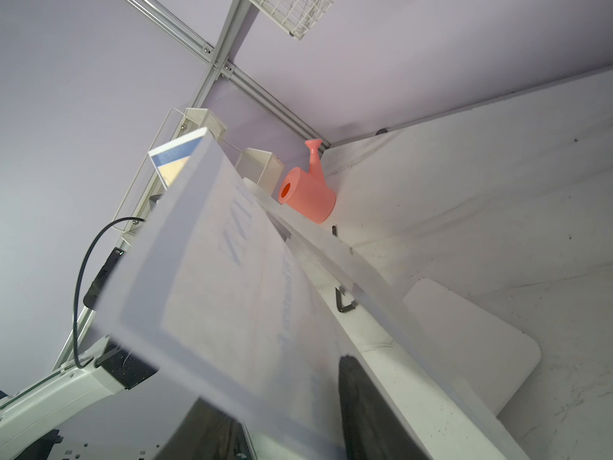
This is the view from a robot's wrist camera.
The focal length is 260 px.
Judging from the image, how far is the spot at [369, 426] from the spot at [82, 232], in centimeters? 75.0 centimeters
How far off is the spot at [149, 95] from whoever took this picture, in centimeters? 60.6 centimeters
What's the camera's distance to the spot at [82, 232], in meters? 0.573 meters
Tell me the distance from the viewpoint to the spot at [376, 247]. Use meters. 0.497 meters
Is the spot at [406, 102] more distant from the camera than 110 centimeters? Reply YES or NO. NO
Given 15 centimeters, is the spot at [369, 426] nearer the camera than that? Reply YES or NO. YES
